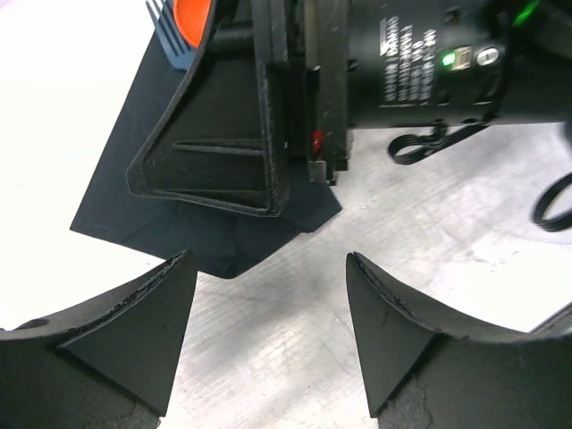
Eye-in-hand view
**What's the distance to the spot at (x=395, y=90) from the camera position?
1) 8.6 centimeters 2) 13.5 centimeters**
2

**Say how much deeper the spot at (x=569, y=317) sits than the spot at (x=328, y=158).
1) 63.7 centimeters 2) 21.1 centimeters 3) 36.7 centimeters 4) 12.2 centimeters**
4

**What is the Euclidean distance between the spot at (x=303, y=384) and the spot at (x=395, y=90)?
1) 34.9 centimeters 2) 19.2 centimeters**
2

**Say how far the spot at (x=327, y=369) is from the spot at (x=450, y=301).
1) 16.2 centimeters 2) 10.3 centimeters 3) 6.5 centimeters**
2

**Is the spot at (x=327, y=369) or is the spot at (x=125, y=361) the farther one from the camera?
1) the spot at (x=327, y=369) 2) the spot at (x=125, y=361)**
1

